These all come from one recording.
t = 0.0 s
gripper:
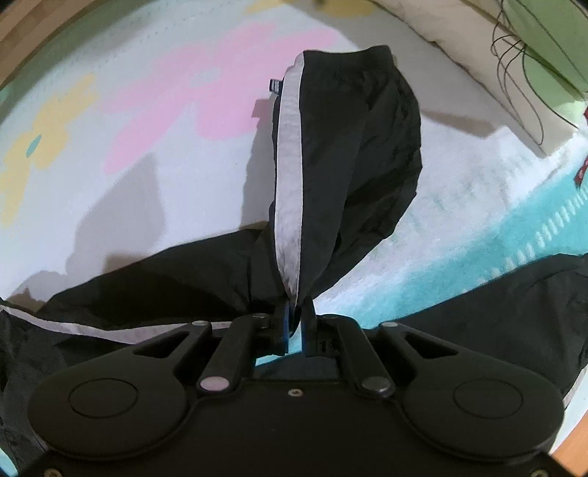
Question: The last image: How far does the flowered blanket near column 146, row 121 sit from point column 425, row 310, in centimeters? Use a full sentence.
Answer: The Euclidean distance from point column 425, row 310 to the flowered blanket near column 146, row 121 measures 32.6 cm.

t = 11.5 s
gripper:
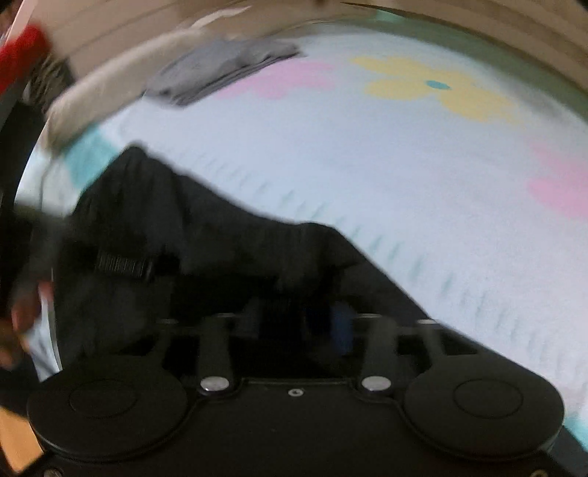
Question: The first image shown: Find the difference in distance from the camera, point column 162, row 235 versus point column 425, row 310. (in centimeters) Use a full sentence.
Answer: Point column 162, row 235 is more remote from the camera than point column 425, row 310 by 4.4 cm.

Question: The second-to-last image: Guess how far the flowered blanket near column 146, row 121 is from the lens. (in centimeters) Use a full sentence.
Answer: Seen from the camera, the flowered blanket near column 146, row 121 lies at a depth of 26.3 cm.

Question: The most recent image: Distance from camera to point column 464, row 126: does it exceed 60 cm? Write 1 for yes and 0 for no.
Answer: 0

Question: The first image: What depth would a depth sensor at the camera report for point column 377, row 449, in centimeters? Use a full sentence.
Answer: Point column 377, row 449 has a depth from the camera of 3.7 cm.

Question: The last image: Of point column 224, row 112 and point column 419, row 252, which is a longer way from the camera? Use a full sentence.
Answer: From the camera's viewpoint, the farther of point column 224, row 112 and point column 419, row 252 is point column 224, row 112.

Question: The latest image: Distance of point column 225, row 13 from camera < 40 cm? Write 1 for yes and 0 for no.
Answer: 0

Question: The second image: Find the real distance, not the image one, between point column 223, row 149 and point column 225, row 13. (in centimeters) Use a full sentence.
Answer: The 3D distance between point column 223, row 149 and point column 225, row 13 comes to 80.0 cm.

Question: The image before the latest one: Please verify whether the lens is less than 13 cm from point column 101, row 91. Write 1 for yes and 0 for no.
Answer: 0

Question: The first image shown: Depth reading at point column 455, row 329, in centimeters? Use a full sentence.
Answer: The depth at point column 455, row 329 is 15.5 cm.

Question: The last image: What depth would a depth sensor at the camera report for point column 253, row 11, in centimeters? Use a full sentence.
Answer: Seen from the camera, point column 253, row 11 lies at a depth of 70.1 cm.

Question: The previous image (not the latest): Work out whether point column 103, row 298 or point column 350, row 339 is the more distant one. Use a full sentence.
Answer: Checking point column 103, row 298 against point column 350, row 339, the farther from the camera turns out to be point column 103, row 298.

